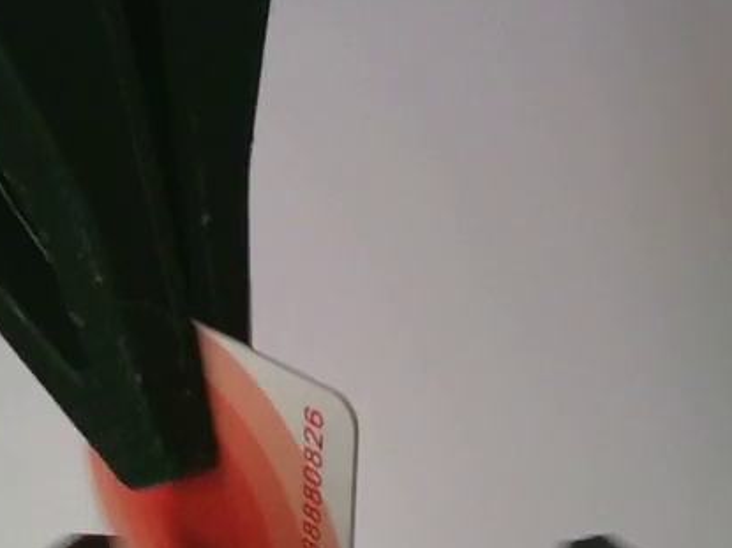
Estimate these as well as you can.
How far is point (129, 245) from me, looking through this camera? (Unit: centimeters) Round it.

~8 centimeters

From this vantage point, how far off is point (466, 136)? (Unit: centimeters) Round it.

~61 centimeters

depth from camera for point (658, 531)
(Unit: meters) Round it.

~0.49 meters

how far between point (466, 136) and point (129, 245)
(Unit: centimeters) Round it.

~55 centimeters

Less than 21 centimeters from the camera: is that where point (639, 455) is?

no

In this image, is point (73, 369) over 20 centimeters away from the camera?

no

